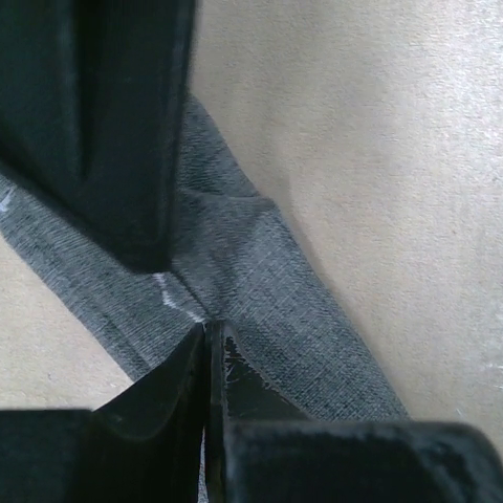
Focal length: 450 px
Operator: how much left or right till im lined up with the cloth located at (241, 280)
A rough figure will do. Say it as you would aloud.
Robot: one centimetre to the right
